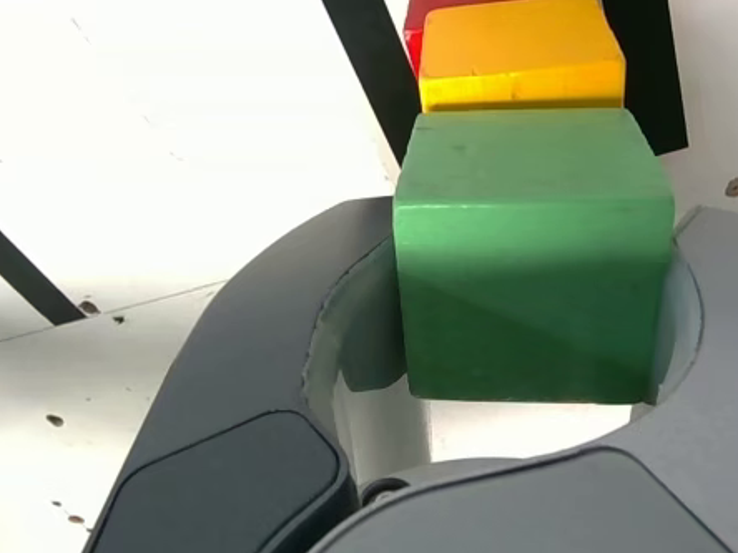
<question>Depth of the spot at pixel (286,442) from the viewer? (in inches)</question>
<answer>2.9</answer>
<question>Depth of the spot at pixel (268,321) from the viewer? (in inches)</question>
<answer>3.5</answer>
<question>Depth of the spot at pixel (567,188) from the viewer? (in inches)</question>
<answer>3.5</answer>
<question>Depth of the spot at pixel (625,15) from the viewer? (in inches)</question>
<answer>7.4</answer>
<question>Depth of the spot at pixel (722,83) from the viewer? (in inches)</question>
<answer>7.8</answer>
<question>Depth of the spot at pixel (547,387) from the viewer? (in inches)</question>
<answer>3.9</answer>
